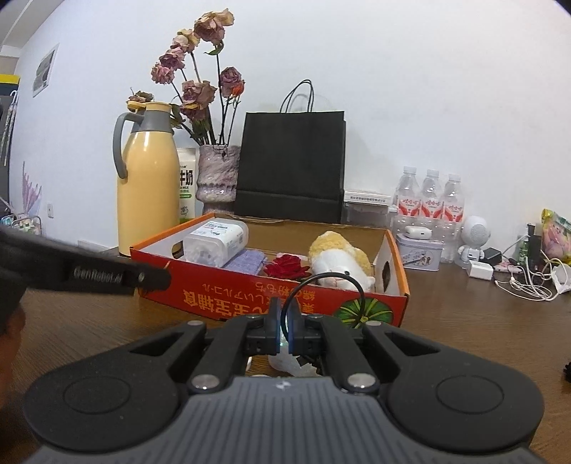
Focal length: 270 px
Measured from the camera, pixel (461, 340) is 25.4 centimetres away.
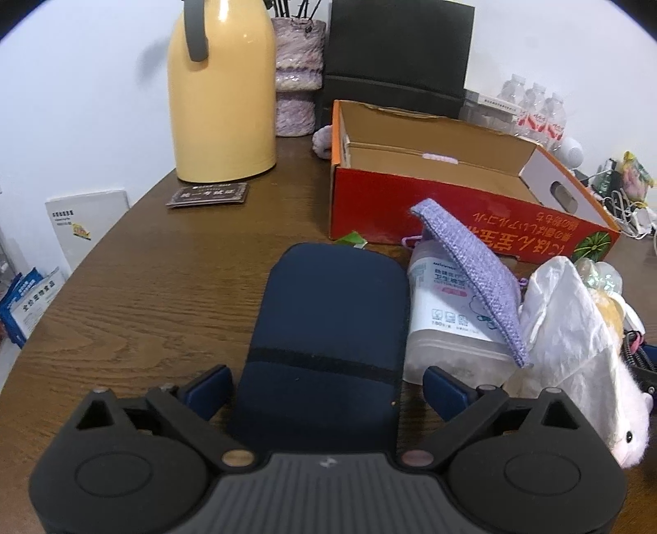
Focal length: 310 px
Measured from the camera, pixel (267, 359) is 12.3 centimetres away.
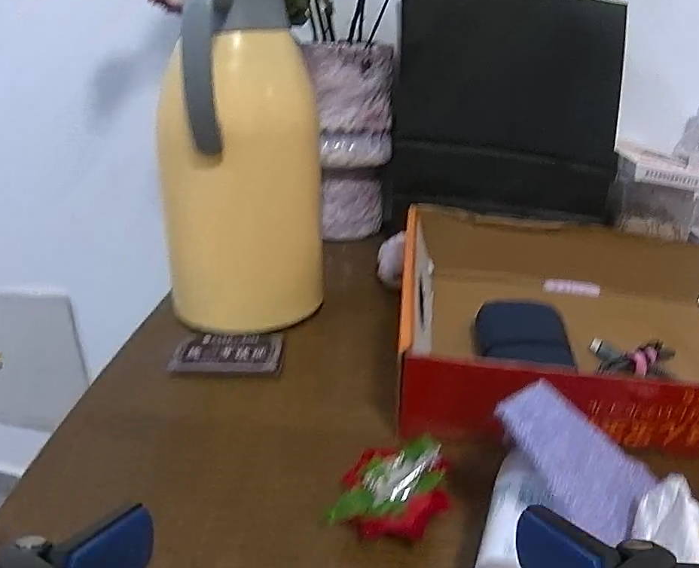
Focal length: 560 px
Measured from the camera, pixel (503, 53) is 56.8 centimetres away.
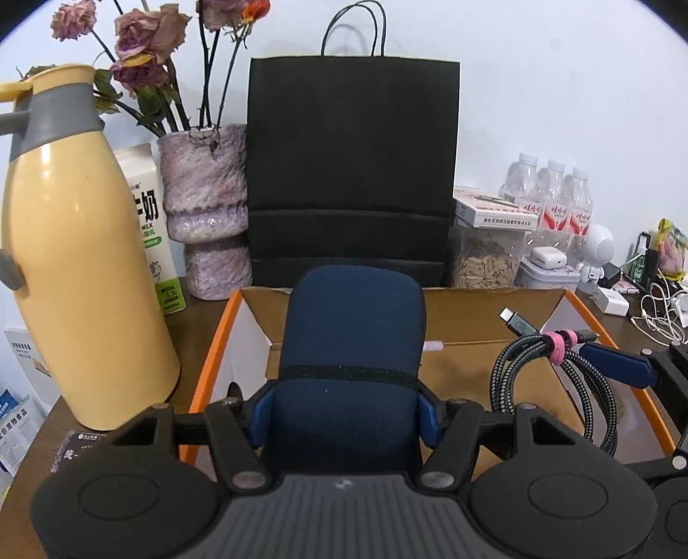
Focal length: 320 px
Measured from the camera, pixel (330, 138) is 33.0 centimetres away.
